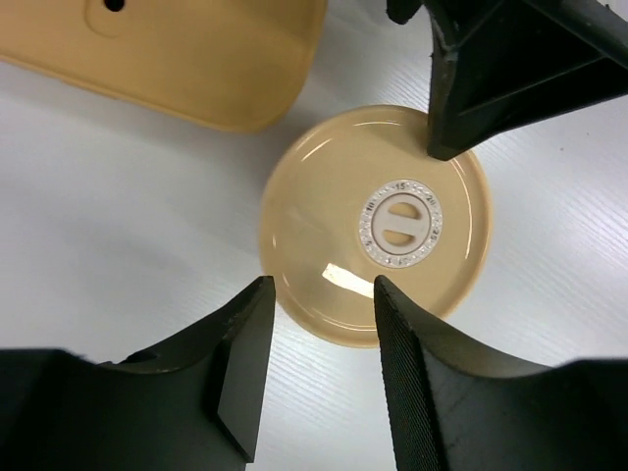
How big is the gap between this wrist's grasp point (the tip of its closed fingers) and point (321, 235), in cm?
3.6

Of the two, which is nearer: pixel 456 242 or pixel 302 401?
pixel 456 242

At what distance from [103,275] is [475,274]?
220mm

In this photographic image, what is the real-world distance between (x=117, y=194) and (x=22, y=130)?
0.201 ft

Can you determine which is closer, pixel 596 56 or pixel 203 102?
pixel 596 56

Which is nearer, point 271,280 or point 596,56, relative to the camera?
point 596,56

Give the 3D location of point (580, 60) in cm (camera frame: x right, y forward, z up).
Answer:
(7.6, 11.0, 5.1)

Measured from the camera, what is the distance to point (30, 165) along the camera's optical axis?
22.1 centimetres

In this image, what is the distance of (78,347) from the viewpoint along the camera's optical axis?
246 millimetres

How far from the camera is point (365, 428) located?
0.284 meters

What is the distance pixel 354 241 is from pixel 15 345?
8.95 inches

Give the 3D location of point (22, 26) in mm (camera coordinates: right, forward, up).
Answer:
(-132, 168, 93)

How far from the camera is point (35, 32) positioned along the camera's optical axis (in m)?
0.170

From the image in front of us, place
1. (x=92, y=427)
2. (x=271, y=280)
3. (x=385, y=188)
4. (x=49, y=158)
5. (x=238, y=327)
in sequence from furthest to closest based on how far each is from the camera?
1. (x=49, y=158)
2. (x=385, y=188)
3. (x=271, y=280)
4. (x=238, y=327)
5. (x=92, y=427)

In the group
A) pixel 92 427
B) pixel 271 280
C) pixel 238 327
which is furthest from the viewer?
pixel 271 280

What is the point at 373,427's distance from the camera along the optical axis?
0.935ft

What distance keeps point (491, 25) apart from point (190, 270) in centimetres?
20.7

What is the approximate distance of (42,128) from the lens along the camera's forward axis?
8.59 inches

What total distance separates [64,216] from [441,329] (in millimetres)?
232

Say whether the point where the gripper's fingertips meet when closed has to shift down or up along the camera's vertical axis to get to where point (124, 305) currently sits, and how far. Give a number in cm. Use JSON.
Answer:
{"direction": "down", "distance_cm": 2.5}

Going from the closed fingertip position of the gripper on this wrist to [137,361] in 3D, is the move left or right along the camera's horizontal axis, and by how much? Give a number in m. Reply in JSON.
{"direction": "left", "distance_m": 0.034}

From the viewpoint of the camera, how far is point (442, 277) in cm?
19.5

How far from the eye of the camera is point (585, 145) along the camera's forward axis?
26.3 cm

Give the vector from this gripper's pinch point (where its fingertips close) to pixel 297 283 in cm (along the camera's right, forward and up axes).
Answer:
(-1.1, 3.1, -0.3)

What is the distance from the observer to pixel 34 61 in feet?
0.563

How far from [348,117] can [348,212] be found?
0.141ft

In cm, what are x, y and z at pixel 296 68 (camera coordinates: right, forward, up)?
(-1.1, 18.5, 8.2)
